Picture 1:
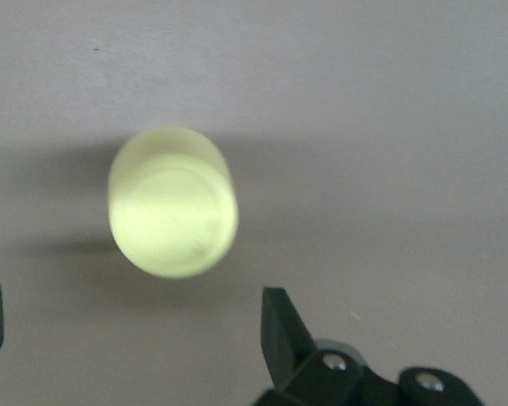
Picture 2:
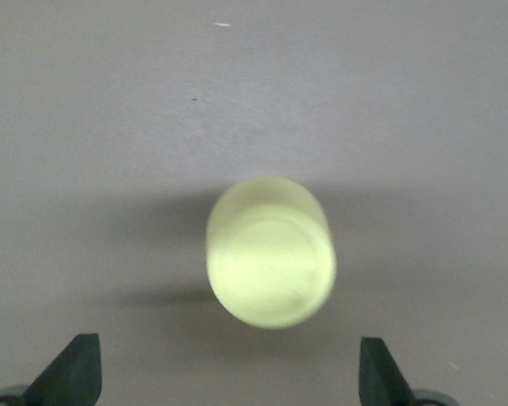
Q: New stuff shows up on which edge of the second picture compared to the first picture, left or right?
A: Left
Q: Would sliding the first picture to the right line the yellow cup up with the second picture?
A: Yes
